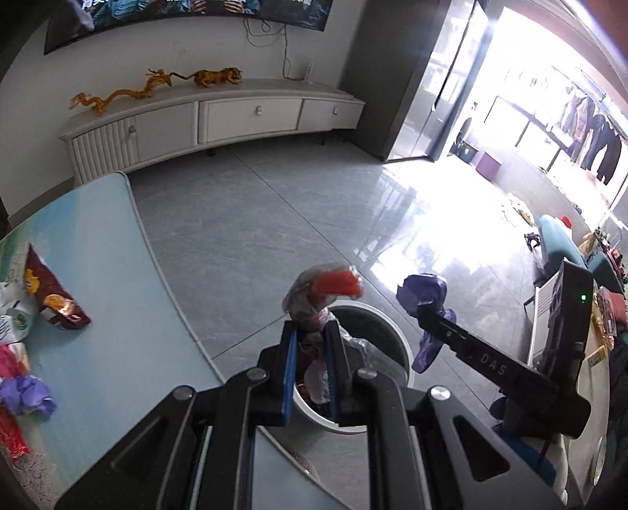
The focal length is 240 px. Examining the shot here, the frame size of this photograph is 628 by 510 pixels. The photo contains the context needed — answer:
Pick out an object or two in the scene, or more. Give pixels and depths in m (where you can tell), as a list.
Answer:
- crumpled clear-and-red wrapper (321, 288)
- purple wrapper (25, 396)
- white round bin (386, 341): 0.458 m
- table (90, 297)
- brown snack bag (50, 297)
- white TV cabinet (220, 118): 0.931 m

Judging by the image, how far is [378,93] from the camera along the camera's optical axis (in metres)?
1.35

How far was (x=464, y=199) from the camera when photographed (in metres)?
1.73

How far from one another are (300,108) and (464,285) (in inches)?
51.28

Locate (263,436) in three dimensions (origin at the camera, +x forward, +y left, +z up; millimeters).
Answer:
(131, 32, -117)

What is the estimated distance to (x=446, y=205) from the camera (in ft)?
4.98

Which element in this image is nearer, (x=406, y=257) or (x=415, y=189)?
(x=406, y=257)

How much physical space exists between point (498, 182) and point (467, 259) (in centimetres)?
270.2

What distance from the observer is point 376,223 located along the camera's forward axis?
1.11 meters

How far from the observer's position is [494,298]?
1.03 meters

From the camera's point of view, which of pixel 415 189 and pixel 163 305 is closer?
pixel 163 305

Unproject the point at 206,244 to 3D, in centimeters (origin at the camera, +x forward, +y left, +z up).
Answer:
(79.1, 36.6, 6.8)

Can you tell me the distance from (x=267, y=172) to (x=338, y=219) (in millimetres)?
457

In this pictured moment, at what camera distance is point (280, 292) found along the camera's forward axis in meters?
0.75

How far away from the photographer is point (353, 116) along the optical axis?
1.48m

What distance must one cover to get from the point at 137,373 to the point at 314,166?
1356 millimetres

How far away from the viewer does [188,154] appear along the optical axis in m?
1.12

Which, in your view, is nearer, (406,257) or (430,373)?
(430,373)
